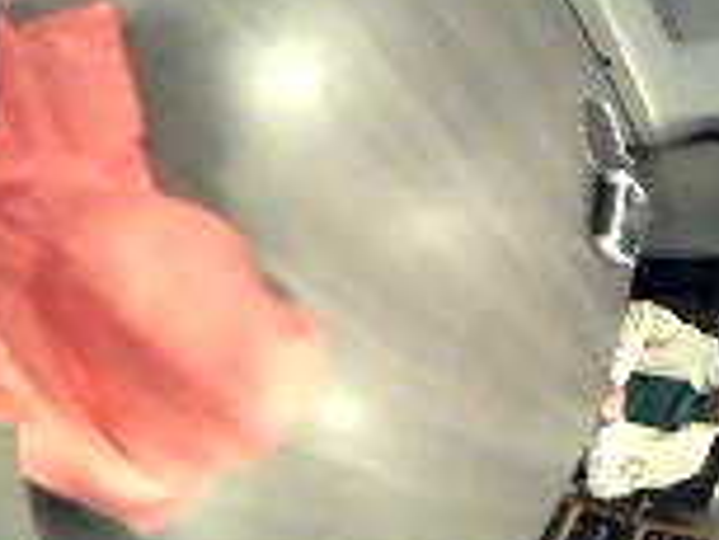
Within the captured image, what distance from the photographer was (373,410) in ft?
1.07

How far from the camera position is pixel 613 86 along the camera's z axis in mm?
1456

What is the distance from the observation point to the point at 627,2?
40.26 inches

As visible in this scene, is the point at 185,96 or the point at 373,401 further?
the point at 373,401

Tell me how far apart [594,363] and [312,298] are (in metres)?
0.58

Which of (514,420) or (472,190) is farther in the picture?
(514,420)

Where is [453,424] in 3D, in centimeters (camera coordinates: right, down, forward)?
(10.0, 17.7, 38.6)

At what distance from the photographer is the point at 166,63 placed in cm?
20.3

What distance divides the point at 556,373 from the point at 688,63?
181.6cm

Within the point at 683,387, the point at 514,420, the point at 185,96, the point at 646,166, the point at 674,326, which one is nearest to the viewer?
the point at 185,96

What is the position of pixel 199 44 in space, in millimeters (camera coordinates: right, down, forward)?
(-123, -157, 211)

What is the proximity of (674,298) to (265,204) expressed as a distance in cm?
223.7

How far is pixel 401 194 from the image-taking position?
1.048 ft

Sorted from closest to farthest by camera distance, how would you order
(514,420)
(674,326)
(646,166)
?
(514,420), (674,326), (646,166)

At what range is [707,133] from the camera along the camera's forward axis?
1.33m

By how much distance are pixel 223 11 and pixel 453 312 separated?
351mm

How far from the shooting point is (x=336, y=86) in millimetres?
273

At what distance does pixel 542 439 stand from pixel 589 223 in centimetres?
36.7

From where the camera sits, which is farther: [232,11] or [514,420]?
[514,420]

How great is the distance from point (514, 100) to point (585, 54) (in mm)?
364

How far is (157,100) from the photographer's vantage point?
0.20 metres

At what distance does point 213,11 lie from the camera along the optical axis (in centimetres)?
21.1

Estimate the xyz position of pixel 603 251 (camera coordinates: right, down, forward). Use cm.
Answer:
(43.5, -1.1, 55.5)
